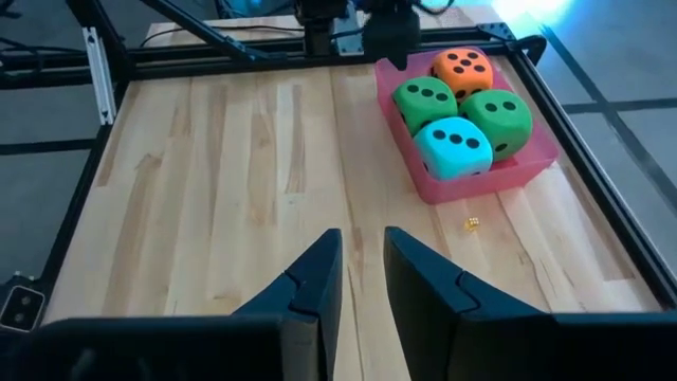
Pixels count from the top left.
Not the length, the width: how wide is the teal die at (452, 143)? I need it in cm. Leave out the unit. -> 8.5
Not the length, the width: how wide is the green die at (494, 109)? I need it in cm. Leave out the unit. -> 9.8
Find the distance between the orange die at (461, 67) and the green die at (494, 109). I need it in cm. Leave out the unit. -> 9.3
